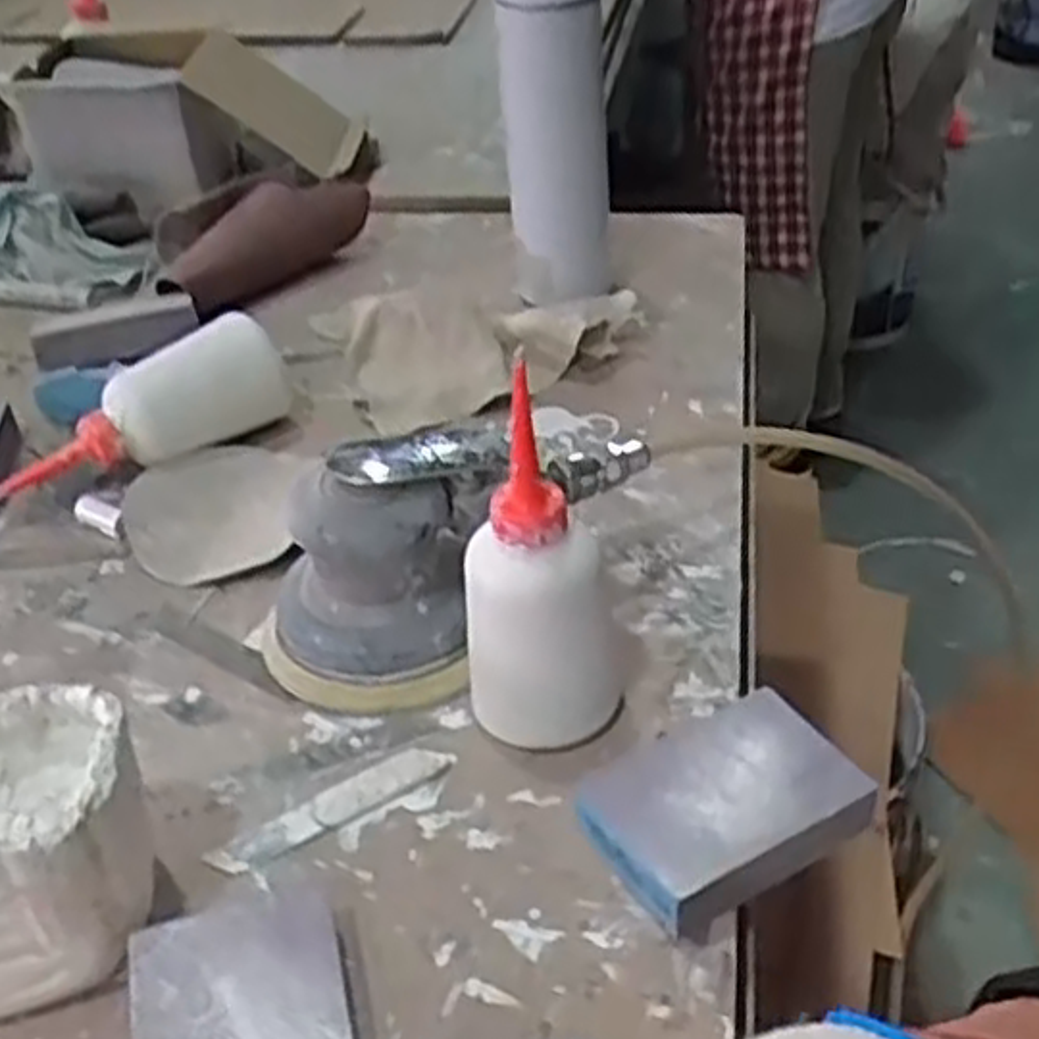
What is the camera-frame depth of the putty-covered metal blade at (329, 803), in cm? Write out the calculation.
Edges: (218, 870), (444, 752)
Actual span across the view ≈ 10.5 cm
Apparent span = sqrt((444 - 218)^2 + (870 - 752)^2) = 255 px
Focal length ≈ 1280 px
Distance = focal length * actual span / apparent span = 1280 * 10.5 / 255 = 52.7 cm
